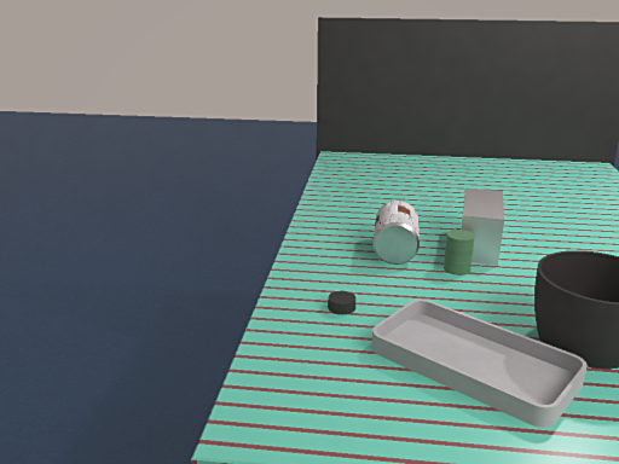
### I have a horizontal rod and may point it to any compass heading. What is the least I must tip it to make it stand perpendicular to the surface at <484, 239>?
~0°.

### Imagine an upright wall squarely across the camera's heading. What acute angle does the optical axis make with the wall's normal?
~23°.

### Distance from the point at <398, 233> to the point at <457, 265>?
~10.4cm.

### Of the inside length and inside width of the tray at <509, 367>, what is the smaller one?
~11.2cm.

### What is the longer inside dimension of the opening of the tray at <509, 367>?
~22.3cm.

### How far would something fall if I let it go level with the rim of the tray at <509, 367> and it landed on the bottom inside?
~2.1cm.

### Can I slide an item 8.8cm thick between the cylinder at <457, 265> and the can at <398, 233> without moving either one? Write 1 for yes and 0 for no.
0

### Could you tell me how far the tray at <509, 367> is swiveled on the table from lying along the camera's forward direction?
~49°.

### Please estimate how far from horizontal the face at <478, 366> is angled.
~0°.

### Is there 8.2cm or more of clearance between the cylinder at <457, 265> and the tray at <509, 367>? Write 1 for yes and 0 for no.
1

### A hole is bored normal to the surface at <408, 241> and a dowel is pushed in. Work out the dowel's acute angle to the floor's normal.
~90°.

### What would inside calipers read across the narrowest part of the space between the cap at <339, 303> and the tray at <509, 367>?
~6.7cm.

